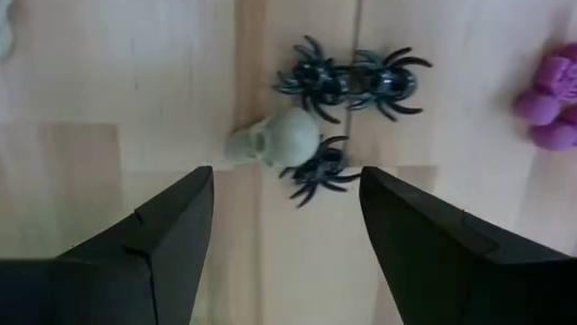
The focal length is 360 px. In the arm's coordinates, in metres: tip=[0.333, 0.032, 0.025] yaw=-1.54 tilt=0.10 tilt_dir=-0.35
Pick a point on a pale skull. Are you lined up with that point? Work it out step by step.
Pale skull: at (278, 144)
Going straight down, the gripper lands at: (290, 167)
Error right in the image ≈ -0.005 m
Error up in the image ≈ 0.008 m
Image right, in the arm's axes = (cos(yaw), sin(yaw)) = (cos(-1.54), sin(-1.54)) = (0.031, -1.000)
Image up, in the arm's axes = (-sin(yaw), cos(yaw)) = (1.000, 0.031)
Move = error right × image right + error up × image up = -0.005 × (0.031, -1.000) + 0.008 × (1.000, 0.031) = (0.008, 0.005) m
Target = tip + move = (0.333, 0.032) + (0.008, 0.005) = (0.341, 0.037) m
Length of the move = √(0.008² + 0.005²) = 0.009 m
Lined up (within 0.02 m)? 0.009 < 0.02, so yes
